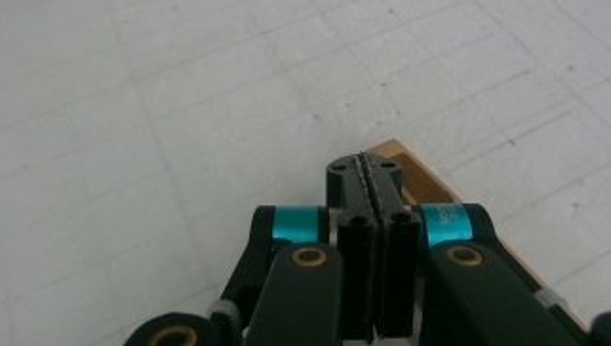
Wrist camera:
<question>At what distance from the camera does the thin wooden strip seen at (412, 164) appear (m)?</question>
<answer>about 0.103 m</answer>
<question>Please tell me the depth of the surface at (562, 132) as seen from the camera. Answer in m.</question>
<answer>about 0.123 m</answer>
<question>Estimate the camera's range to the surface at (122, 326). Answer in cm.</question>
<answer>about 10.2 cm</answer>
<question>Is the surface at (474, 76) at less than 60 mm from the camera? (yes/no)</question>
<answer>no</answer>
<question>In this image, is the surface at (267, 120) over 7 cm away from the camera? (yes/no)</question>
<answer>yes</answer>
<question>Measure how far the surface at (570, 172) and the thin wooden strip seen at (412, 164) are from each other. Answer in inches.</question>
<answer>about 2.0 in</answer>
